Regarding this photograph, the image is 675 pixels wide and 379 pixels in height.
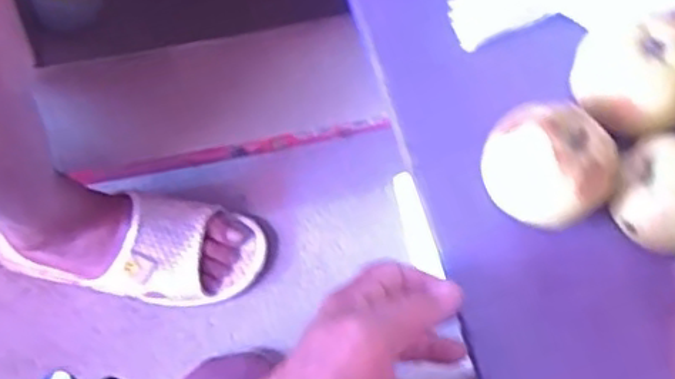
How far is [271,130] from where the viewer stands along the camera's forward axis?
746 mm

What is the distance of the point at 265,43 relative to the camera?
67.7 centimetres

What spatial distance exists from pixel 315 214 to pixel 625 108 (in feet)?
1.593

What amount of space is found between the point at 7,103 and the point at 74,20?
1.659 feet

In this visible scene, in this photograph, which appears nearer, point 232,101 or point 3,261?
point 232,101

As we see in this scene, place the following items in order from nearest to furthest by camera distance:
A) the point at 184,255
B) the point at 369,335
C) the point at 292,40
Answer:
the point at 369,335, the point at 292,40, the point at 184,255

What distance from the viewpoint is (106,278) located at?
2.611 ft

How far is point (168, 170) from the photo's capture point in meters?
0.880

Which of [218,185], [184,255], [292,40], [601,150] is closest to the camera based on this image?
[601,150]

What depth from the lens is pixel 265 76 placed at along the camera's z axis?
27.57 inches

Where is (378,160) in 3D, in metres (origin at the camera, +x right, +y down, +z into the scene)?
(0.045, -0.032, 0.899)

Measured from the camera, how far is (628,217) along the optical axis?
1.363 ft

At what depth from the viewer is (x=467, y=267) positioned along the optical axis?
1.413ft

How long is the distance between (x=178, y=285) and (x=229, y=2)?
0.339 meters

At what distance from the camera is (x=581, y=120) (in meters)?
0.411

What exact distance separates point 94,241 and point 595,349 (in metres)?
0.495

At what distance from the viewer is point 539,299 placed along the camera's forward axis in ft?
1.417

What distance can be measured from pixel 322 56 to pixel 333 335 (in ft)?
1.281

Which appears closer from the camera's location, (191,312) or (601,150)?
(601,150)

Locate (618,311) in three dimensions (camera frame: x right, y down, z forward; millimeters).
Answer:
(147, 64, 428)

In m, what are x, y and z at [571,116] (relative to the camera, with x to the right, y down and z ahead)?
(0.117, -0.037, 0.410)

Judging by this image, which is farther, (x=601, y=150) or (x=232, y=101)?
(x=232, y=101)

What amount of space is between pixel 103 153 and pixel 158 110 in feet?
0.242
